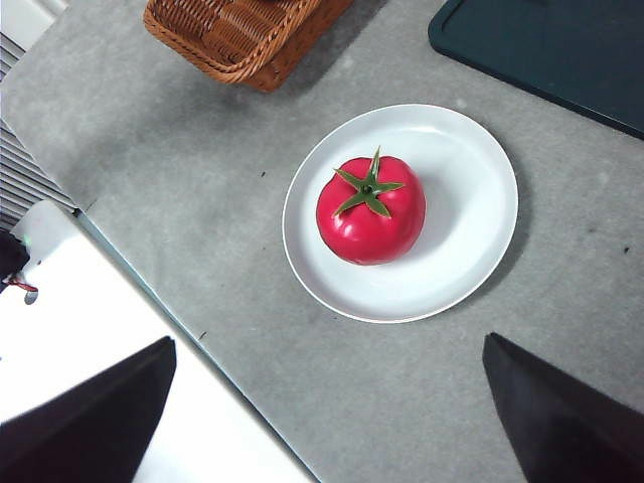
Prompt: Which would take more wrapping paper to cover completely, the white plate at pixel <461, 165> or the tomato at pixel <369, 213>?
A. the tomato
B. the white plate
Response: B.

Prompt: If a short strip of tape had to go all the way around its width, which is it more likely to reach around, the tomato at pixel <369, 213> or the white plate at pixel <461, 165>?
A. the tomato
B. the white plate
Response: A.

